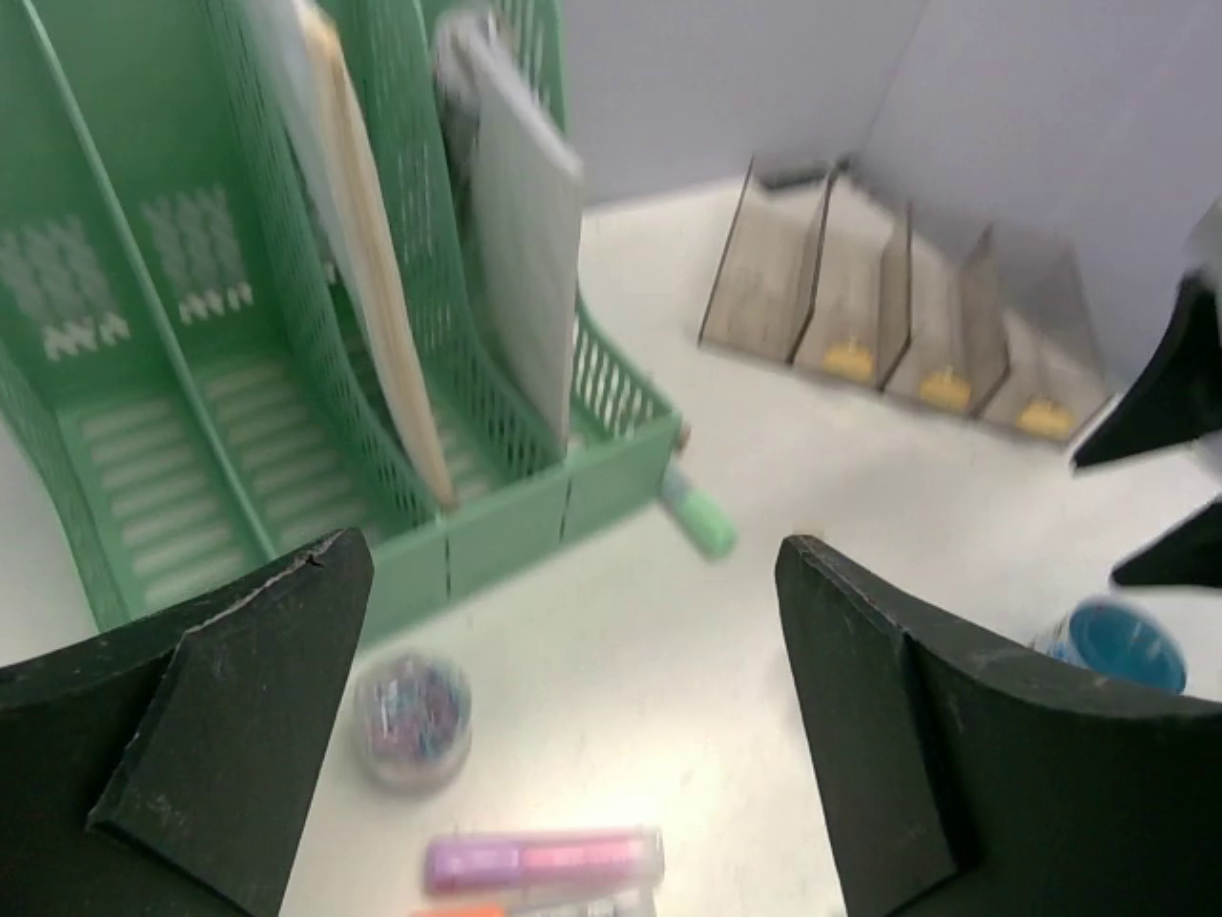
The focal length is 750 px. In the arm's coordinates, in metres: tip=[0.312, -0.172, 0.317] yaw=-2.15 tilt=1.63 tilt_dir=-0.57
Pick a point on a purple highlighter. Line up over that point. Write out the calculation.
Purple highlighter: at (579, 858)
Where the gripper would land: (500, 905)
Gap right in the picture ~ 0.037 m
Gap up in the picture ~ 0.019 m
Picture right, in the arm's axes = (cos(yaw), sin(yaw)) = (cos(-2.15), sin(-2.15)) = (-0.547, -0.837)
Picture up, in the arm's axes = (-sin(yaw), cos(yaw)) = (0.837, -0.547)
Move = gap right * picture right + gap up * picture up = 0.037 * (-0.547, -0.837) + 0.019 * (0.837, -0.547) = (-0.004, -0.041) m
Target = tip + move = (0.312, -0.172) + (-0.004, -0.041) = (0.308, -0.213) m
Length of the move = sqrt((-0.004)**2 + (-0.041)**2) = 0.041 m
Lined up already (within 0.02 m)? 0.041 >= 0.02, so no
